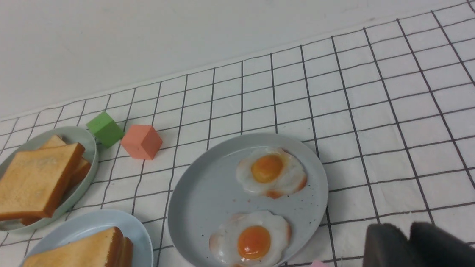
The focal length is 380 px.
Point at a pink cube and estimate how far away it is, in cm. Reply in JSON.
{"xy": [141, 142], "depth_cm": 51.8}
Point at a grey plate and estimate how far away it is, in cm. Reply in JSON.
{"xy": [209, 197], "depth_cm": 46.4}
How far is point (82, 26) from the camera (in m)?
0.592
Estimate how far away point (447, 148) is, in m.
0.412
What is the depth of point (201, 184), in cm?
48.0
